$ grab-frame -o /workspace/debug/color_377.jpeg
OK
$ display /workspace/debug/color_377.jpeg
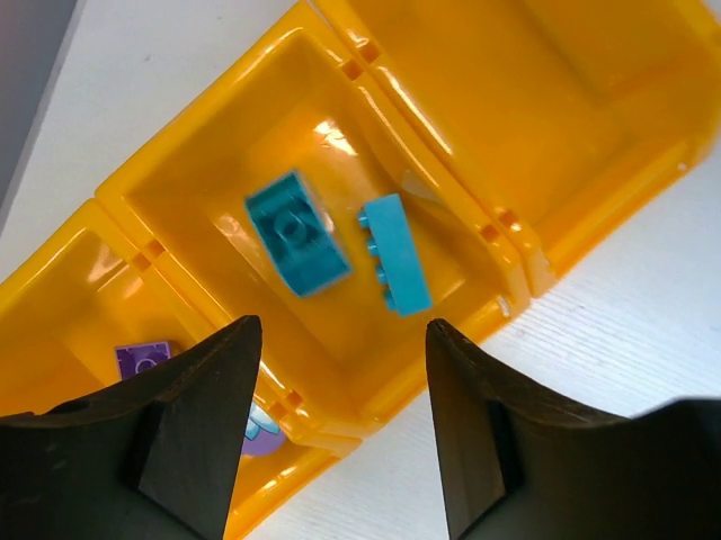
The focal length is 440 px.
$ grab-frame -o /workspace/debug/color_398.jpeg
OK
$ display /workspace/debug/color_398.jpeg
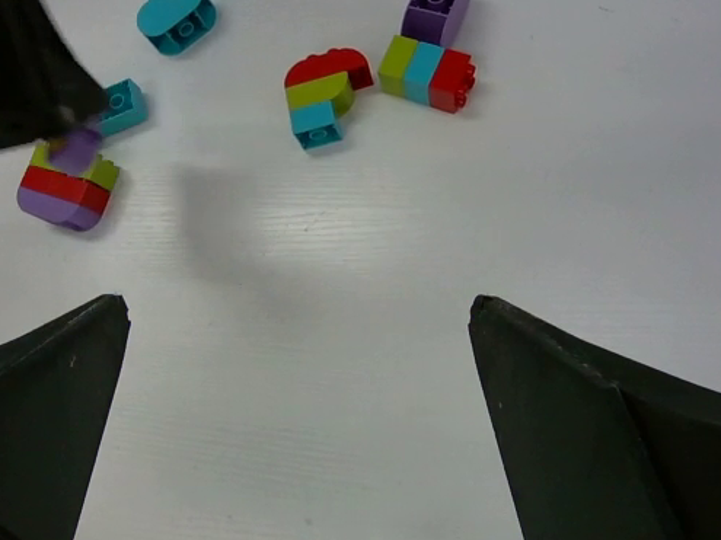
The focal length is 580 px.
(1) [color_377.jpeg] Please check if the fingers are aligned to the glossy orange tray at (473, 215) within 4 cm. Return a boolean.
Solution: False
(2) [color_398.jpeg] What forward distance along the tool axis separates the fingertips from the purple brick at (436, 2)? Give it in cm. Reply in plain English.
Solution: 31.3 cm in the pointing direction.
